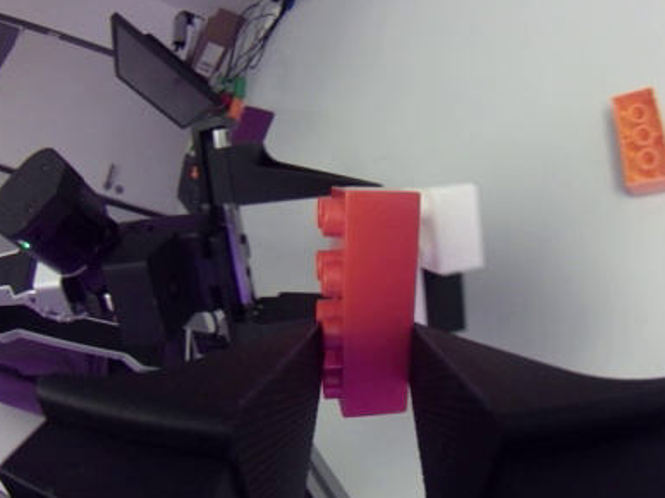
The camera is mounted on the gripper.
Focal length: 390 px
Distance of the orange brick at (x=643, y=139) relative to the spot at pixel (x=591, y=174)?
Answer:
About 1.8 inches
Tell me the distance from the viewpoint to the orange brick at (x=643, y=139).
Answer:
About 6.9 inches
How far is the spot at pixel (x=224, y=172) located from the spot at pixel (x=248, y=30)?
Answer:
About 50.4 inches
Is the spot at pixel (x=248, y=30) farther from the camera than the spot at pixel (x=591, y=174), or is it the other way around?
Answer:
The spot at pixel (x=248, y=30)
